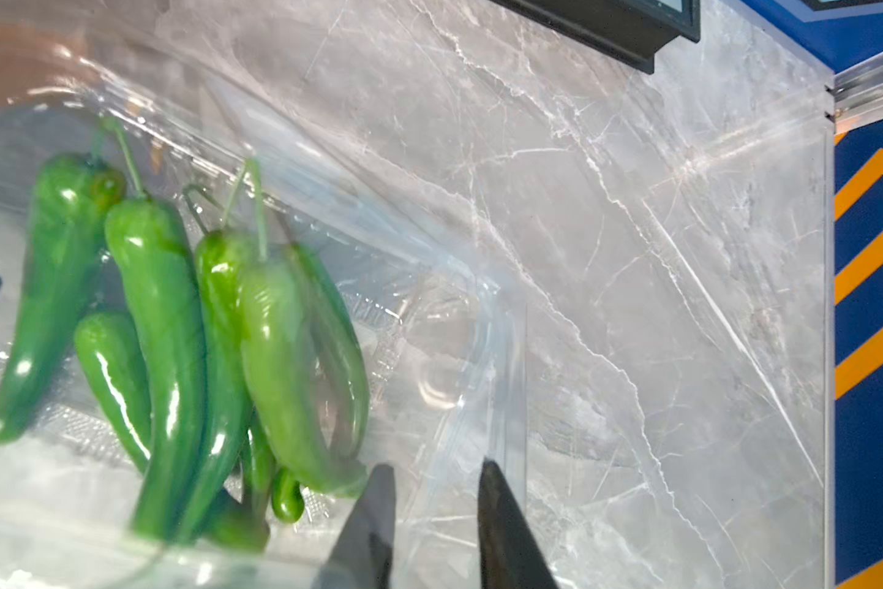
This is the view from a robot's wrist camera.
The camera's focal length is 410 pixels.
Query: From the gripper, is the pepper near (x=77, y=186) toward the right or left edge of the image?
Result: left
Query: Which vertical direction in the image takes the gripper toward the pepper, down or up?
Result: up
